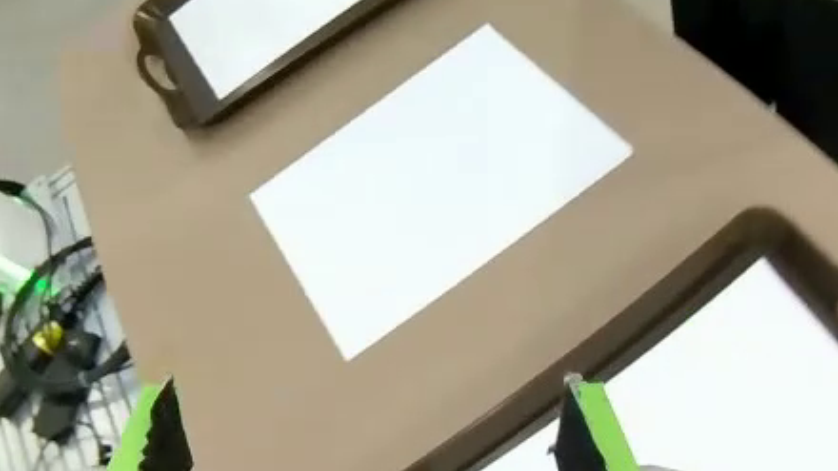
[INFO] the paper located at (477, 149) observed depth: 604mm.
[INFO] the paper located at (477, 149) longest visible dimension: 295mm.
